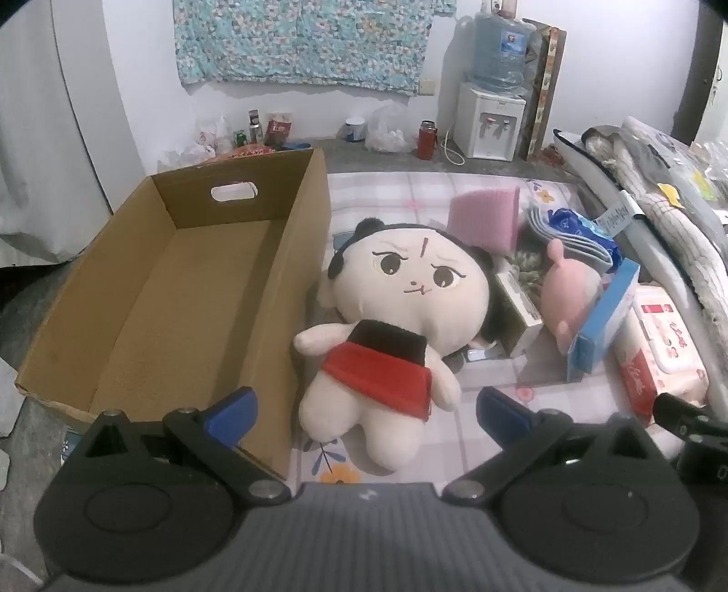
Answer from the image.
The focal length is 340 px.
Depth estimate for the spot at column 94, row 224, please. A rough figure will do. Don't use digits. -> One hundred seventeen centimetres.
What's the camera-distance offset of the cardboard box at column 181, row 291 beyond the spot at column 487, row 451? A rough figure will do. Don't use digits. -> Fifteen centimetres.
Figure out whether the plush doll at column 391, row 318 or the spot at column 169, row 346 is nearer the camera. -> The plush doll at column 391, row 318.
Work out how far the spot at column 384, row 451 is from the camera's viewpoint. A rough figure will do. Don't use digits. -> Twenty-six centimetres.
